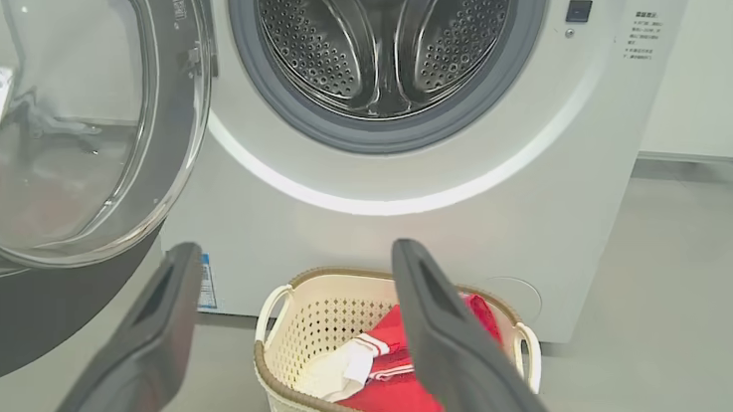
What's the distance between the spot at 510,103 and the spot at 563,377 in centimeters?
Just about 42.8cm.
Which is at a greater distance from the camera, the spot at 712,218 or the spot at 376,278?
The farther one is the spot at 712,218.
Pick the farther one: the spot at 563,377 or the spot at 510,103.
Looks like the spot at 563,377.
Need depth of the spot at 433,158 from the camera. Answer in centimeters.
Approximately 60.2cm.
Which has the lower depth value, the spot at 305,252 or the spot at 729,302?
The spot at 305,252 is in front.
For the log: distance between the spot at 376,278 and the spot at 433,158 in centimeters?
That's roughly 17.4cm.
